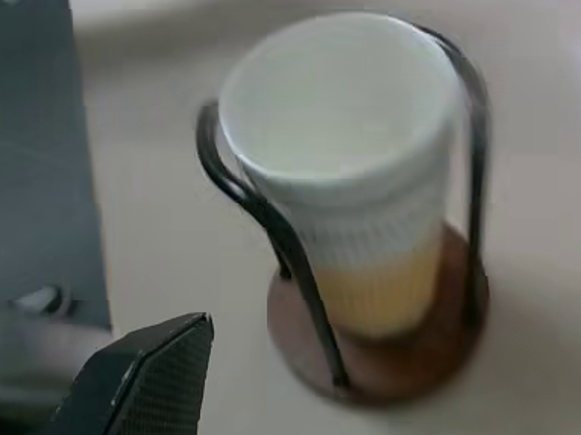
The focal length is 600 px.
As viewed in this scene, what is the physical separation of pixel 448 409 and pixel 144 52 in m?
0.329

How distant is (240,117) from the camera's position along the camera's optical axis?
18.2 centimetres

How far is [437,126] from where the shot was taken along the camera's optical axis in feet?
0.555

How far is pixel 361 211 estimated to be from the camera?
0.592 feet

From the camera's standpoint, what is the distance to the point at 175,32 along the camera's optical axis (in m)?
0.456

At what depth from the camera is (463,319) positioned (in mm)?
268

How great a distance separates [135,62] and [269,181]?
0.305 metres

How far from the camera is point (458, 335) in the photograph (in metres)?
0.264

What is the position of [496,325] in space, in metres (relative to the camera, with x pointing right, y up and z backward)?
(0.094, -0.049, -0.264)

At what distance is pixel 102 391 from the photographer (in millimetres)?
71

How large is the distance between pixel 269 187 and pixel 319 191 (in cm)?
1.5

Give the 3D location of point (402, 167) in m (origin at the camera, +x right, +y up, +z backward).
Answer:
(0.032, 0.014, -0.170)

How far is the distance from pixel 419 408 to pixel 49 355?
305 millimetres

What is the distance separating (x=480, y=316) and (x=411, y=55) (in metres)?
0.136

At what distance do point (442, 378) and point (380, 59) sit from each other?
0.461ft

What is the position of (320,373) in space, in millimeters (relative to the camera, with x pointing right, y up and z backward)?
(14, -71, -269)

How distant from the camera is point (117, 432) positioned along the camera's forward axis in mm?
66

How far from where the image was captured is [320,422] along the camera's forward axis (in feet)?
0.843
